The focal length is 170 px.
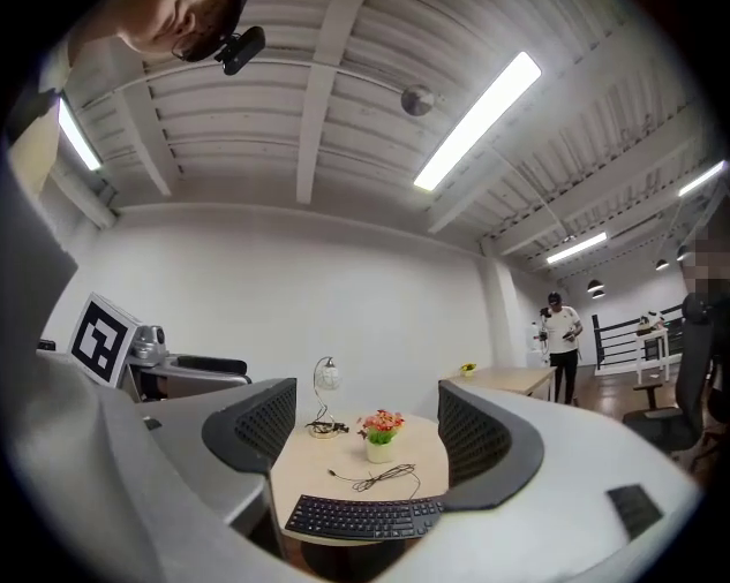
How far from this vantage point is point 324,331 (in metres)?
1.575

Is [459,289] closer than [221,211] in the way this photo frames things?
No

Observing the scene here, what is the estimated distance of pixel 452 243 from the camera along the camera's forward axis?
8.024 feet

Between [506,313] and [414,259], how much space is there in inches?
68.83

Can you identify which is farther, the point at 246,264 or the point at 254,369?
the point at 246,264

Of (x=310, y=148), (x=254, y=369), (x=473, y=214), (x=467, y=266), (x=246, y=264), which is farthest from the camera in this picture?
(x=467, y=266)

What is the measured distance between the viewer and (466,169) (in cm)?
155.0

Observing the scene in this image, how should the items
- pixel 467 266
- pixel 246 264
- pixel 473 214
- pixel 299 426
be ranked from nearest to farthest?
1. pixel 299 426
2. pixel 246 264
3. pixel 473 214
4. pixel 467 266

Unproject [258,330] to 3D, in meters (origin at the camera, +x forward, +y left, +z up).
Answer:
(1.387, 0.939, -0.342)

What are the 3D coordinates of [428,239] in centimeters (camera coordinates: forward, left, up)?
(225.8, -87.0, 72.1)

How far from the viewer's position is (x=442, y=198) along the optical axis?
1.959m

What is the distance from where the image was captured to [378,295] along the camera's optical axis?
185.3 centimetres

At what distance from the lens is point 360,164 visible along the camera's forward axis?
5.226 feet

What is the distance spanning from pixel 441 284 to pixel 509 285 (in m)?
1.498

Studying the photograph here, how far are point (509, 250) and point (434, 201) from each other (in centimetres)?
172.0

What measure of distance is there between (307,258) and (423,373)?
5.809 feet

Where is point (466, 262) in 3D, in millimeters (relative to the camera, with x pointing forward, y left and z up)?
(2597, -1660, 482)

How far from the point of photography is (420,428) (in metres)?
0.765

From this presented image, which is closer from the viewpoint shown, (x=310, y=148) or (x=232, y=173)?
(x=310, y=148)

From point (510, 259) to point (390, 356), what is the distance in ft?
11.186

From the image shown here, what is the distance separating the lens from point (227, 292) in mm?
1363

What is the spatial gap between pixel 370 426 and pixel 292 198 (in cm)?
206.5

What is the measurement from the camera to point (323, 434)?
69.4cm
